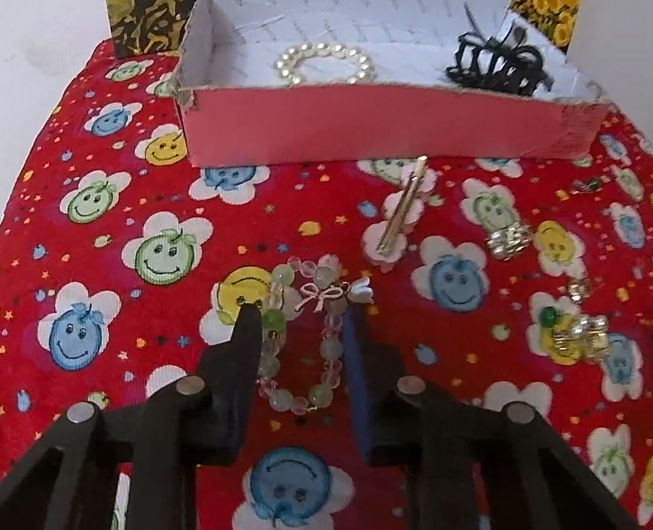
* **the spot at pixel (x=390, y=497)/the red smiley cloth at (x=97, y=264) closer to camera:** The spot at pixel (x=390, y=497)
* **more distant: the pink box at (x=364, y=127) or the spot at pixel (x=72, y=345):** The pink box at (x=364, y=127)
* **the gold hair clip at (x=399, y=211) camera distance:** 16 centimeters
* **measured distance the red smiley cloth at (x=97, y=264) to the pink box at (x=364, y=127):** 14 centimeters
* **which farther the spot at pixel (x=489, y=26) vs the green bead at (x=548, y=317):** The spot at pixel (x=489, y=26)
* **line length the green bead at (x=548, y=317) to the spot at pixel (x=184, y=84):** 20 centimeters
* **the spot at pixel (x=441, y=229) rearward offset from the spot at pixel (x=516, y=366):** 3 centimeters
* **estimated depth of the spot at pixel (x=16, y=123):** 30 centimeters
